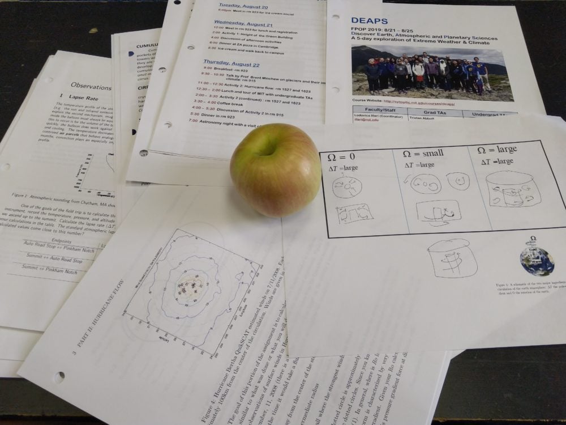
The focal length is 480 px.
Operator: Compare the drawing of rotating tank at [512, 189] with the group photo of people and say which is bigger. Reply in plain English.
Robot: The group photo of people wins.
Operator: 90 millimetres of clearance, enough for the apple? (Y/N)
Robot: Y
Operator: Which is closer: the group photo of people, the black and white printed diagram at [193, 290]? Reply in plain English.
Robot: It looks like the black and white printed diagram is nearer.
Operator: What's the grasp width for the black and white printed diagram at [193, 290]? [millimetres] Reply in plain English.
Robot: About 86 millimetres, judging by the image.
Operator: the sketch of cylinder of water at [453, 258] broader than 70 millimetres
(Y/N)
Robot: N
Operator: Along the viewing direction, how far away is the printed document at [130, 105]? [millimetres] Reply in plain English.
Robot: Close to 470 millimetres.
